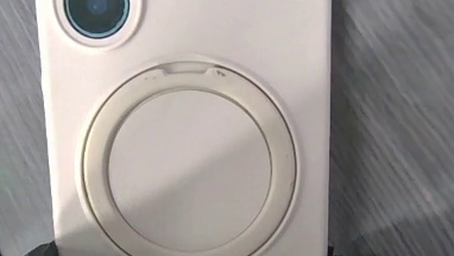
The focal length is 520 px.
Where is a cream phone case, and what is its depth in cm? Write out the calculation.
Pixel: (187, 77)
Edges: (50, 169), (327, 169)
Span in pixels = 327 − 50 = 277 px
Actual span ≈ 7.2 cm
Depth = focal length × actual span ÷ span in pixels = 520 × 7.2 ÷ 277 = 13.5 cm
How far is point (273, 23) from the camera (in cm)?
12.7
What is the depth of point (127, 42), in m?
0.126
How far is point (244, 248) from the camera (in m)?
0.135
